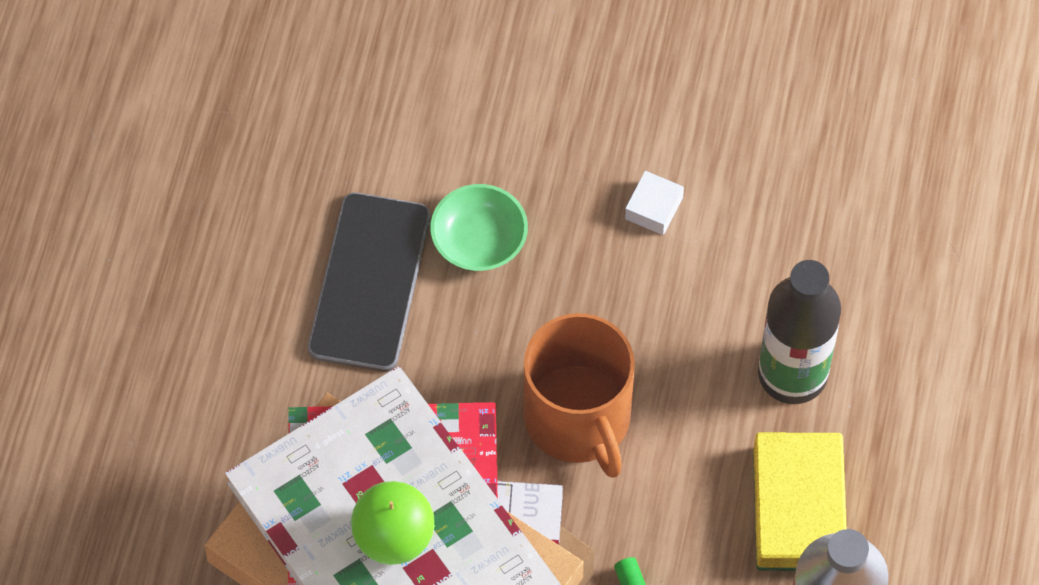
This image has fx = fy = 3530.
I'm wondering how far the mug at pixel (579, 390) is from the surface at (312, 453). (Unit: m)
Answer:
0.27
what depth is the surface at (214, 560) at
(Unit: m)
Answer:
2.69
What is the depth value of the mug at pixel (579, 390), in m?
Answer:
2.84
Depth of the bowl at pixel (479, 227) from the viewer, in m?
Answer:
2.91
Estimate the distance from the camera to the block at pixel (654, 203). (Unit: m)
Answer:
2.90
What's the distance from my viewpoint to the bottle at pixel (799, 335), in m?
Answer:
2.73
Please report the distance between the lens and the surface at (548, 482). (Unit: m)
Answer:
2.81
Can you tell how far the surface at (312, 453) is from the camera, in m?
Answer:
2.66
